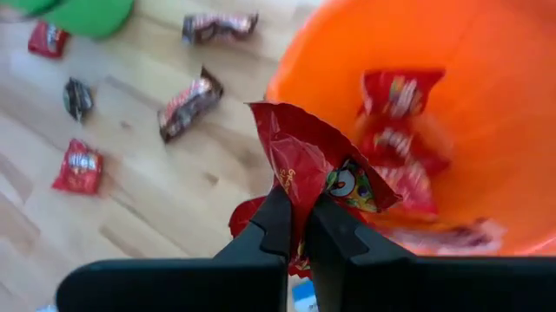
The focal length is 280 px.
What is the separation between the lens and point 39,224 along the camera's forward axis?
367 mm

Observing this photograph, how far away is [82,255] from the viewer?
13.43 inches

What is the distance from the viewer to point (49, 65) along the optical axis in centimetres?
41.5

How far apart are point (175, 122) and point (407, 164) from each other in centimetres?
24.0

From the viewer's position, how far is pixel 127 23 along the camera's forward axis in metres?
0.387

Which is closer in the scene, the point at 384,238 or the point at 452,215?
the point at 384,238

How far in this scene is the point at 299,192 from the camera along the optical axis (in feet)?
0.301

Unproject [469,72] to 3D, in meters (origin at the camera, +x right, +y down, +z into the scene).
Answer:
(0.138, -0.059, 0.201)

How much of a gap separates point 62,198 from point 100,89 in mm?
151

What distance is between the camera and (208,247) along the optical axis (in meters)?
0.299

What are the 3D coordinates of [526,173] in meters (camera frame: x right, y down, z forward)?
(0.147, 0.012, 0.164)

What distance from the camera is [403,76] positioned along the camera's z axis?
0.215 metres

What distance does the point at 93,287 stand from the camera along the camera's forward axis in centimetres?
3.4

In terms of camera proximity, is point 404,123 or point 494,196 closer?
point 494,196

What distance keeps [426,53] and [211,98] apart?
0.681ft

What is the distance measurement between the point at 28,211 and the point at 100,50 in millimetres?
239

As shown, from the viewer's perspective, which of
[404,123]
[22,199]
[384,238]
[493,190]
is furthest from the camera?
[22,199]

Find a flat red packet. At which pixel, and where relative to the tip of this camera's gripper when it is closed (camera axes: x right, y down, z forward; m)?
(317, 169), offset (0.003, -0.013, -0.014)
